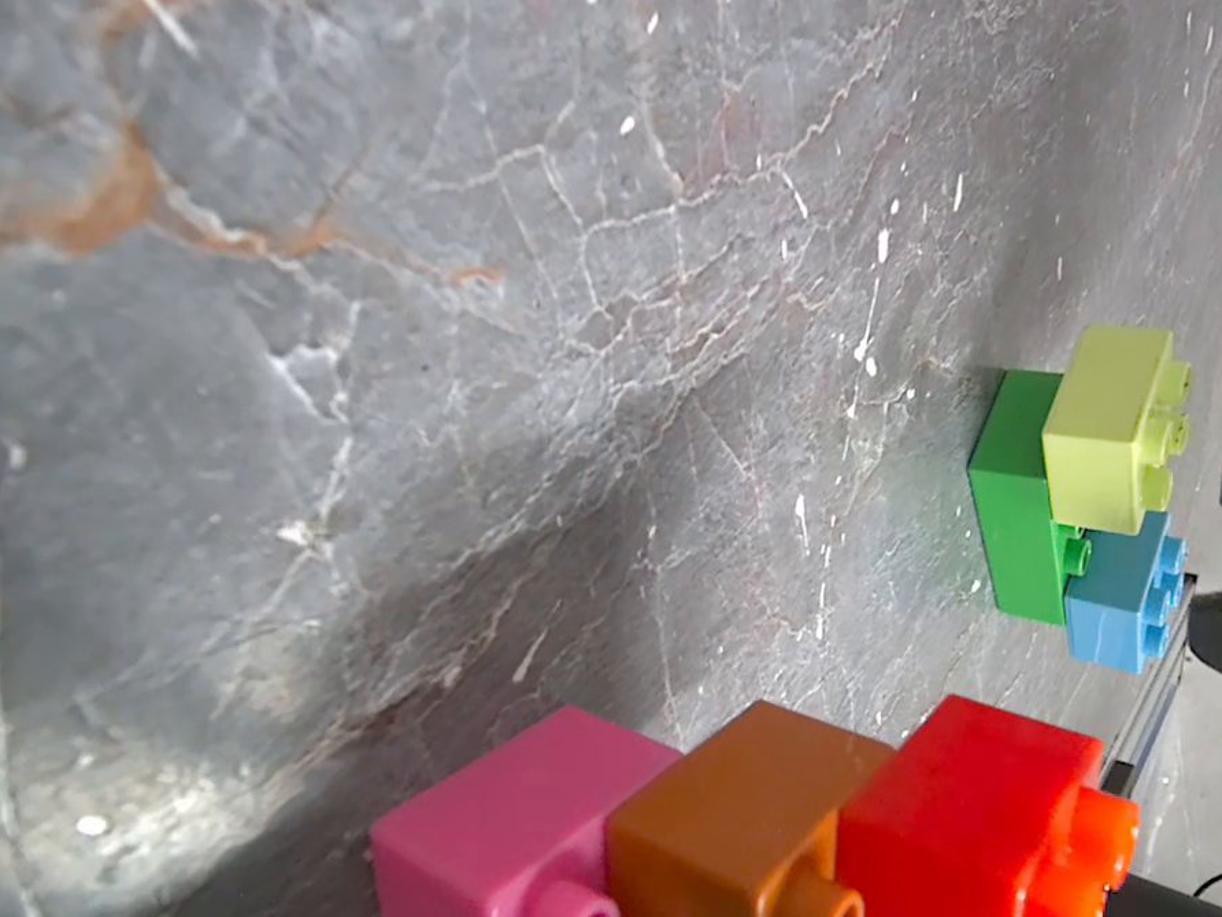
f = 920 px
Quick one: depth of the yellow-green brick seen at 1114,433? [inches] Just the number.

7.9

Determine whether the yellow-green brick seen at 1114,433 is narrower than 0.9in.

nope

Any idea how far the yellow-green brick seen at 1114,433 is from the green brick seen at 1032,553? [inches] Just the number.

1.8

Estimate the distance from the camera to the green brick seen at 1032,553. [inches] Just the number.

9.5

